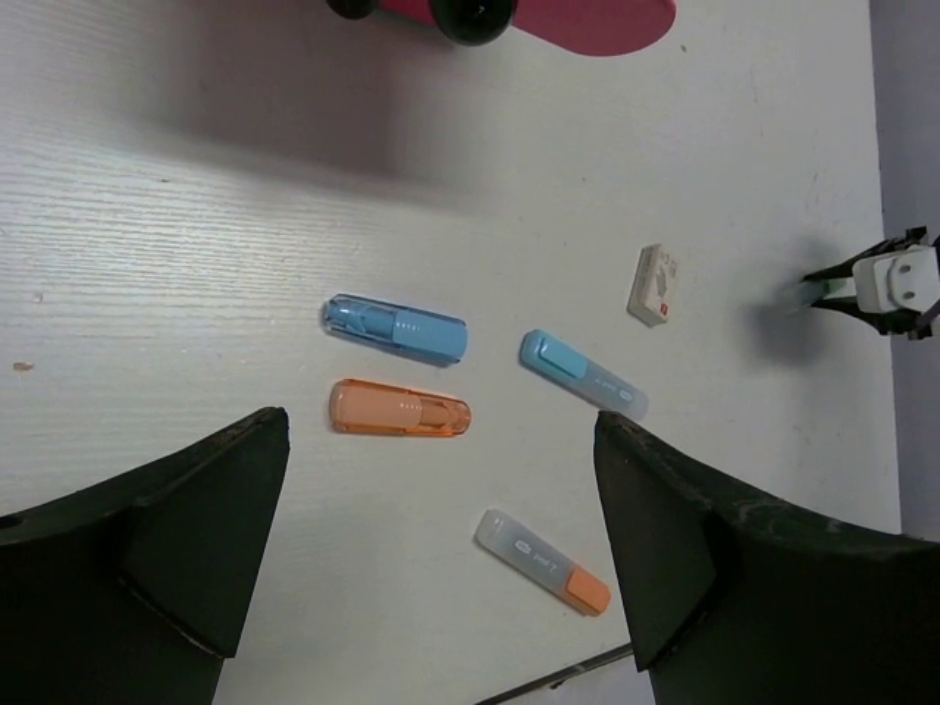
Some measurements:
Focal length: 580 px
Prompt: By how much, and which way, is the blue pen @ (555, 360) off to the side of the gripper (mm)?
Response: right: 67 millimeters

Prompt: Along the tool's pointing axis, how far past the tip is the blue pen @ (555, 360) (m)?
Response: about 0.16 meters

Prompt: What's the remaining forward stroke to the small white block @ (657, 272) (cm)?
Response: about 24 centimeters

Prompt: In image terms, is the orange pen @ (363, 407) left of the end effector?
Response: yes

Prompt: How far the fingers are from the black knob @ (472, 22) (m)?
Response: about 0.13 meters

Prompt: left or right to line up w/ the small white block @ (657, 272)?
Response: right

